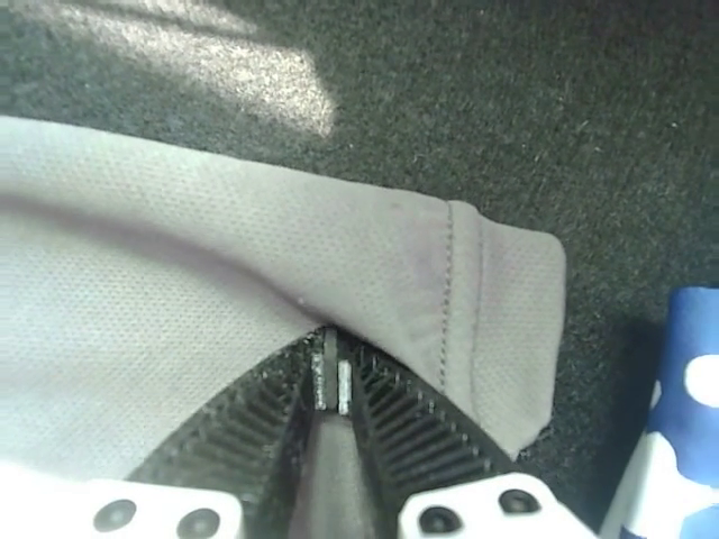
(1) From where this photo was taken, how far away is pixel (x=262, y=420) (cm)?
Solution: 10.6cm
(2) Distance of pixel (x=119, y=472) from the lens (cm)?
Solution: 13.5cm
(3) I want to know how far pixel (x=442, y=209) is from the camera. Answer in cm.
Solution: 13.7cm
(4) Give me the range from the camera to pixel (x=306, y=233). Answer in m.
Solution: 0.126m
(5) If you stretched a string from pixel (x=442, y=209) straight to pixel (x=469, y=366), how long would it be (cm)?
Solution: 4.3cm
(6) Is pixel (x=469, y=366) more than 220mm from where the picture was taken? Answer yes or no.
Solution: no
